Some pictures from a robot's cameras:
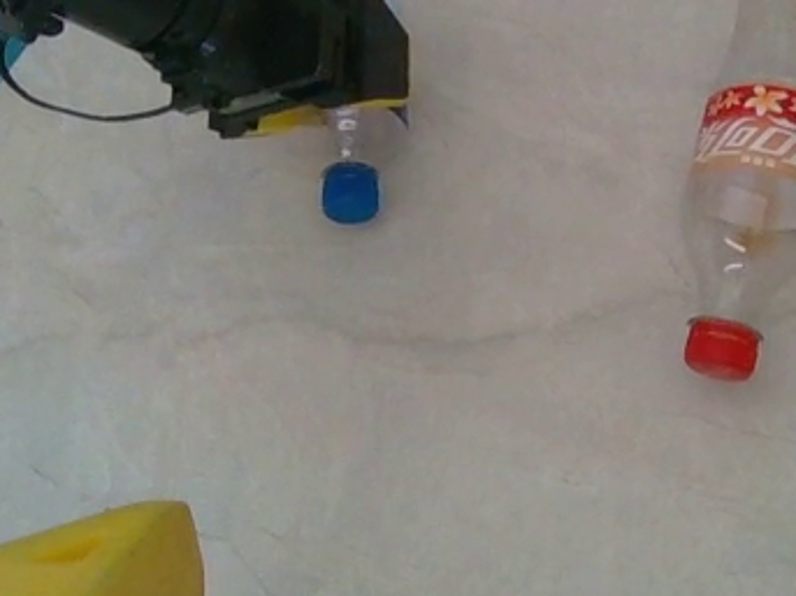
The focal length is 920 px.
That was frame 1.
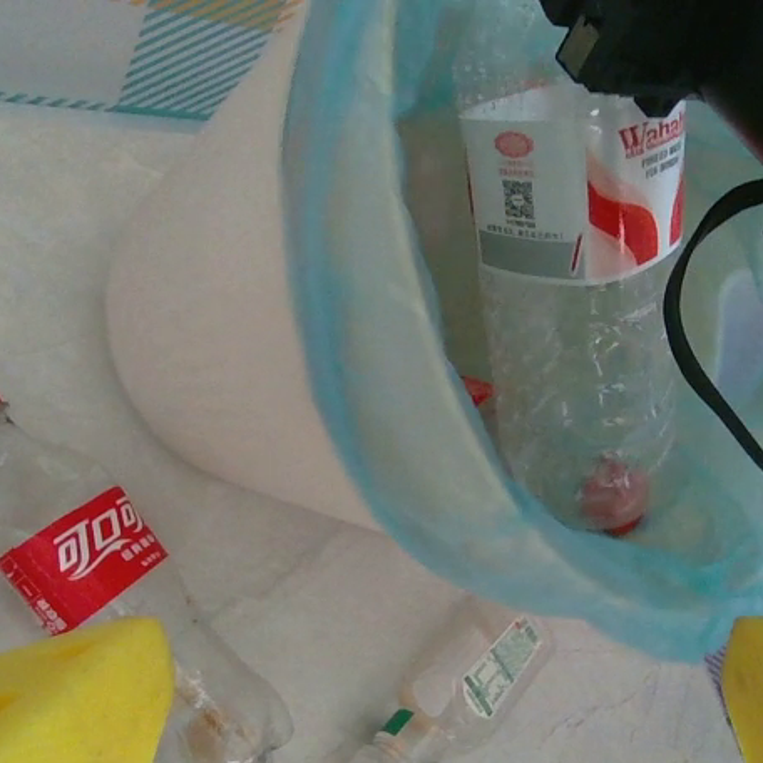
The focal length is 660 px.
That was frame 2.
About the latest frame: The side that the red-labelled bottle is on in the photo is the left.
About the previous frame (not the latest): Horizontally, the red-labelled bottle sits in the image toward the right.
